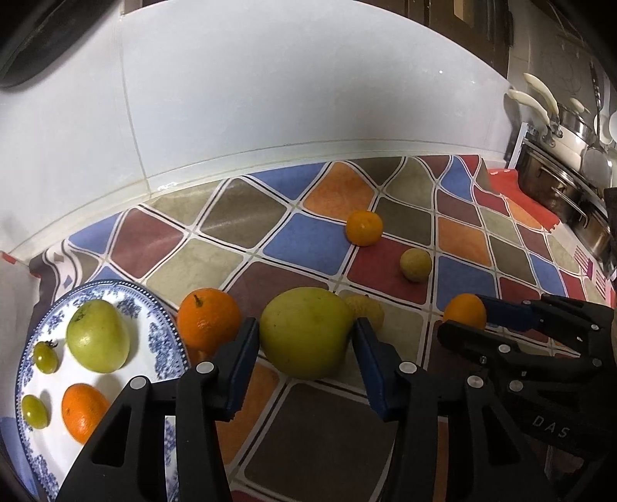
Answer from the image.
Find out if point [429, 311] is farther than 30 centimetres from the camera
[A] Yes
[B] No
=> B
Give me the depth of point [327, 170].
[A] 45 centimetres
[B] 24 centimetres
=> B
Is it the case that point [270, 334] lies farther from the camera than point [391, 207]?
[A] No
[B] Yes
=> A
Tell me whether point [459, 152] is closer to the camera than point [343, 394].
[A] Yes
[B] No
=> B
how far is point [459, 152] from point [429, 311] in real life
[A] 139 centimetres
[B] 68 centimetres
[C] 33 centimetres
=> C
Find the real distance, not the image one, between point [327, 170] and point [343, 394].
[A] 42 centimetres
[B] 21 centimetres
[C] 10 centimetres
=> B
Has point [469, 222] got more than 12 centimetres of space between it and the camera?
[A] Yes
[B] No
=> A
